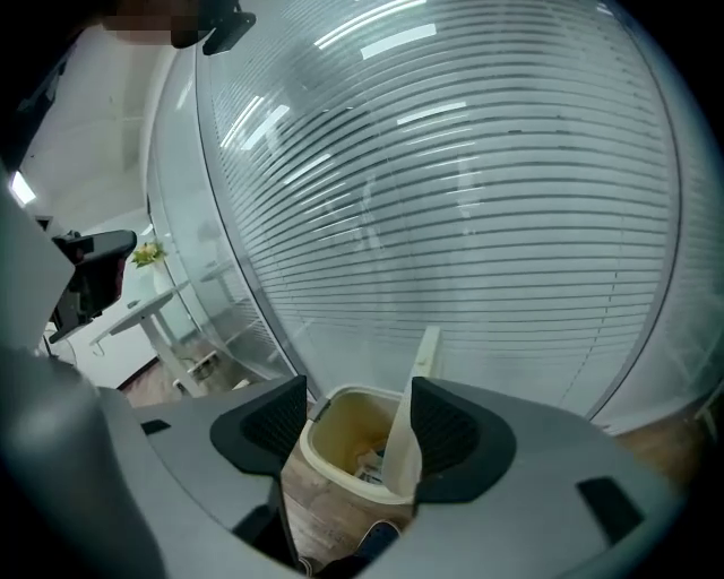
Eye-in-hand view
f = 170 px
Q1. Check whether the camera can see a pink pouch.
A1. No

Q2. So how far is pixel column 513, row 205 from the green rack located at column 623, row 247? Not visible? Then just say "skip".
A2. skip

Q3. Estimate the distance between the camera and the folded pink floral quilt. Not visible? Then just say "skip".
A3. skip

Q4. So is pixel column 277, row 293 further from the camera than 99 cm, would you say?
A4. No

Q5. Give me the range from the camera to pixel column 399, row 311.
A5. 34.0 cm

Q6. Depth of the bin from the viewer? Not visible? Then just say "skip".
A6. 37.3 cm

